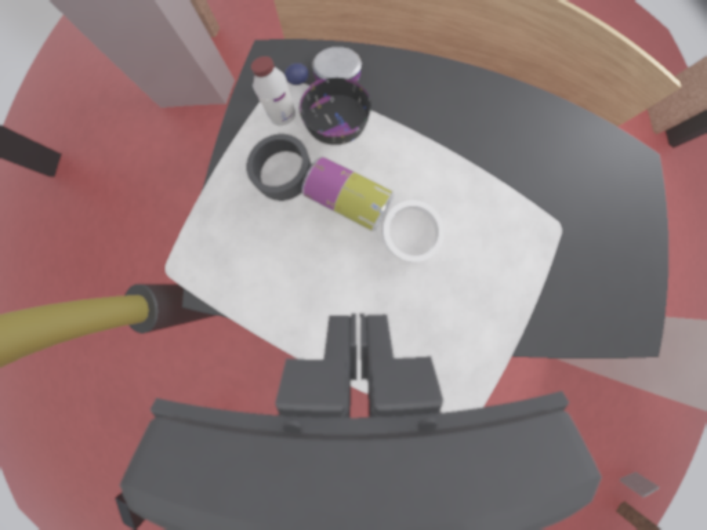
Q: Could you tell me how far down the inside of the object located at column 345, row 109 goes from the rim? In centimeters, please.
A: 5
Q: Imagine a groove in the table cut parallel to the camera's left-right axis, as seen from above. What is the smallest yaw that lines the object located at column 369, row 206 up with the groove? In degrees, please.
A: 28
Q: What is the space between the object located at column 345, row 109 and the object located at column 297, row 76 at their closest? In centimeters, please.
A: 4
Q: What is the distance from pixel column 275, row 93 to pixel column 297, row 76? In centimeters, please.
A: 10
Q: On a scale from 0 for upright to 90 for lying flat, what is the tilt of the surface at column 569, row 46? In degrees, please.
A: 0
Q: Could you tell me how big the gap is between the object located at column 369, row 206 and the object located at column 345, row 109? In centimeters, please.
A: 3
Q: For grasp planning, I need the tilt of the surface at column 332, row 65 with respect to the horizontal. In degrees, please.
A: 0
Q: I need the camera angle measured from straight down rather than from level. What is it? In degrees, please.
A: 3
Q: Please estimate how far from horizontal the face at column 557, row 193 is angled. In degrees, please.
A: 0
